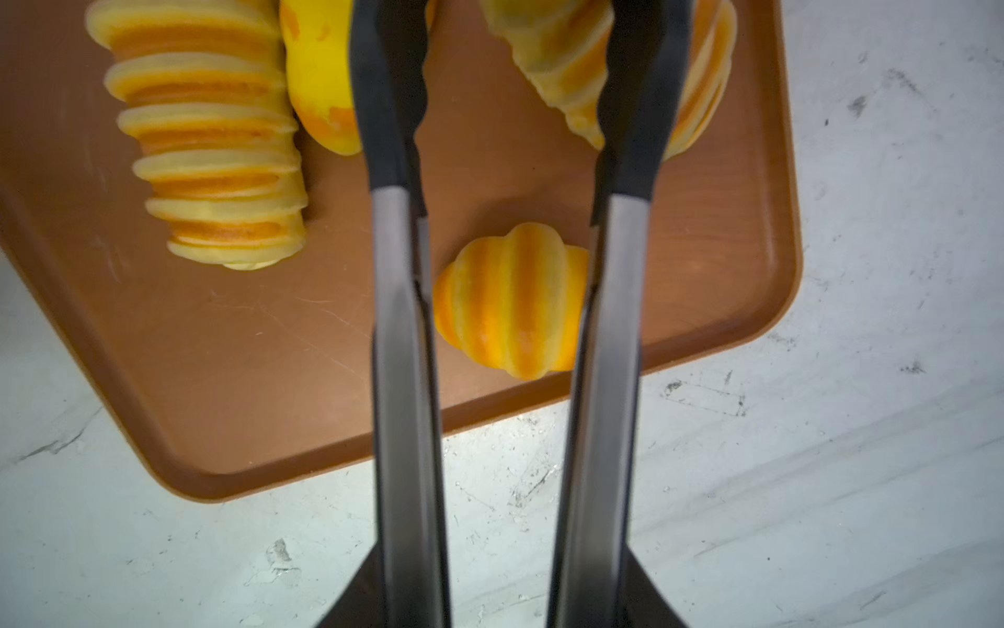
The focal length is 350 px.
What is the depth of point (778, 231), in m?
0.178
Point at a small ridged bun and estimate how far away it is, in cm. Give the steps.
Location: (510, 301)
Edge pixels: (497, 369), (520, 224)
Span in pixels = sqrt((520 - 497)^2 + (369 - 224)^2) = 147 px
Real span: about 6.2 cm
Depth = focal length * real span / span in pixels = 350 * 6.2 / 147 = 14.8 cm
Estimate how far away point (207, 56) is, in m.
0.130
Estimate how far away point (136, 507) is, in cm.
23.7
